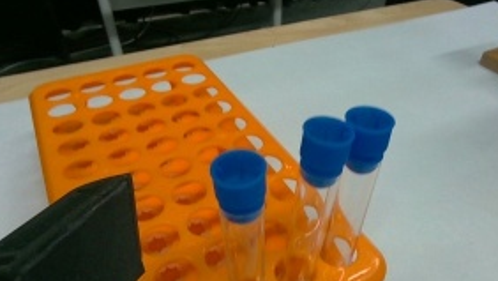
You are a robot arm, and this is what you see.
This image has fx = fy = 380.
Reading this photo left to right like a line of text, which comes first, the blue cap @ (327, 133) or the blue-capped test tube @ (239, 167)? The blue-capped test tube.
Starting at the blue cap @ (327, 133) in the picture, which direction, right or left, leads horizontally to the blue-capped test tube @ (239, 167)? Left.
